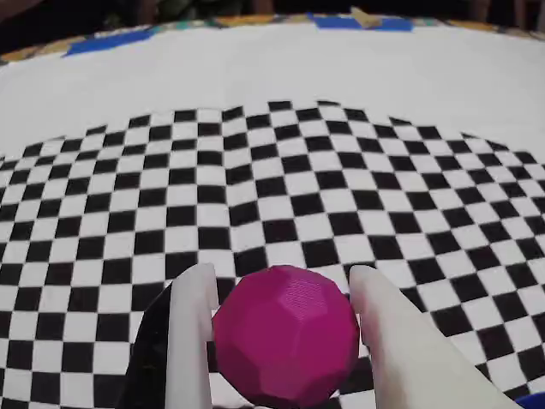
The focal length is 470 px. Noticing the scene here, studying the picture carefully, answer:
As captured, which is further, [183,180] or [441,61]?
[441,61]

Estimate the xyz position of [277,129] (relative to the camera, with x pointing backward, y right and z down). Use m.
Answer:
(-0.359, 0.003, -0.057)

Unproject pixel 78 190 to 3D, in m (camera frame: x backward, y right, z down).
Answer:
(-0.309, -0.140, -0.009)

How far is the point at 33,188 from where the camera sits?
31.1 centimetres

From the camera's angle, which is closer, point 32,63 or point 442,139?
point 442,139

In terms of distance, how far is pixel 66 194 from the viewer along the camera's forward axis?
30.6 cm

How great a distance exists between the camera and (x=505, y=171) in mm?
331

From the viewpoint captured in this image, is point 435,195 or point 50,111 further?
point 50,111

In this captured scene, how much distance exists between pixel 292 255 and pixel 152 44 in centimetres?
34.6

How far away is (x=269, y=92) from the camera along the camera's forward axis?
0.41 metres

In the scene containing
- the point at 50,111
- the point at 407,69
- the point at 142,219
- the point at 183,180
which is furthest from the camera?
the point at 407,69

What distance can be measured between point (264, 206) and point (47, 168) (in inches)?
7.05

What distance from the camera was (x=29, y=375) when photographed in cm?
19.9

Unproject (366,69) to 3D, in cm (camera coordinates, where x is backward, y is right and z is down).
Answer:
(-45.0, 9.3, -13.6)

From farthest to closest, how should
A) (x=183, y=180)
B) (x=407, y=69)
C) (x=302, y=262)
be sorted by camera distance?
(x=407, y=69) > (x=183, y=180) > (x=302, y=262)

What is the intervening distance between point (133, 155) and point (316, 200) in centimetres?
14.3

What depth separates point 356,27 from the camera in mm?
538

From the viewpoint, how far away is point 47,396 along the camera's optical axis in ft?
0.63

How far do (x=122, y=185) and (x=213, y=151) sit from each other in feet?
0.24

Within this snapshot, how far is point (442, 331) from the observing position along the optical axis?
8.84 inches

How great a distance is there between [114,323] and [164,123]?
191 millimetres

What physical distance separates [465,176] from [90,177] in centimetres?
27.6

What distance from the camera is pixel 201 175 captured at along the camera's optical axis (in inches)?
12.62
